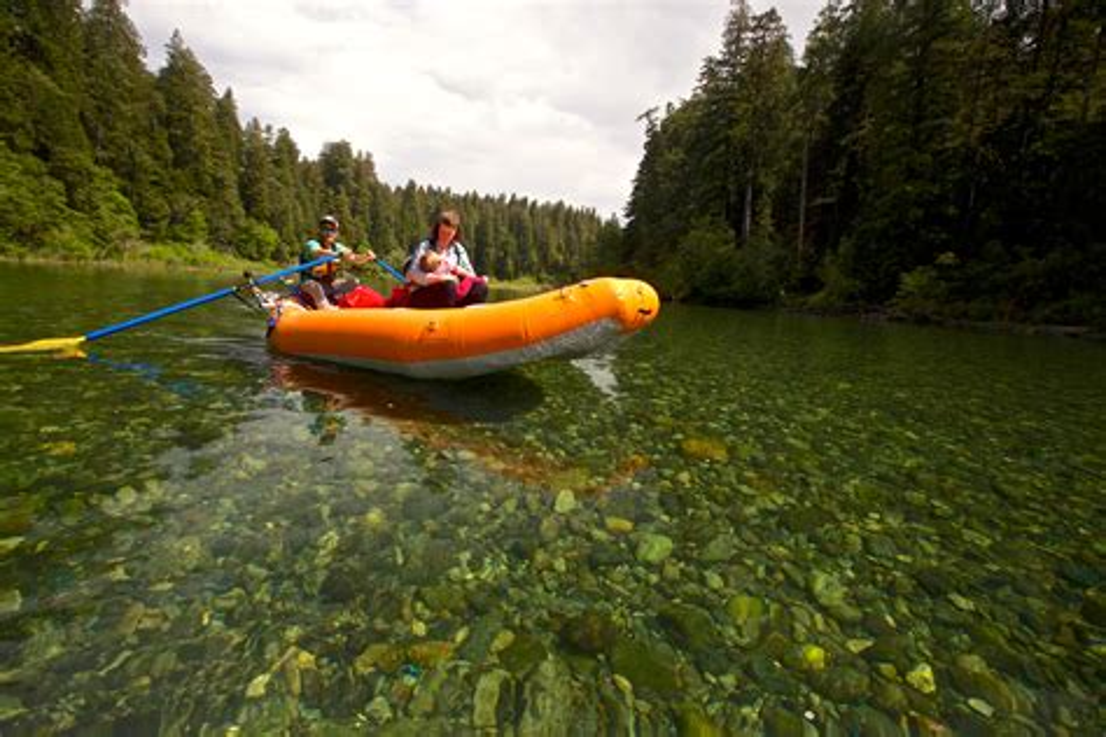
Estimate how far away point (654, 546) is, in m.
3.647
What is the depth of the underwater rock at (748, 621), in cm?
302.5
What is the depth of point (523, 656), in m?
2.605
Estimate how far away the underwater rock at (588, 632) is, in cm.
278.7
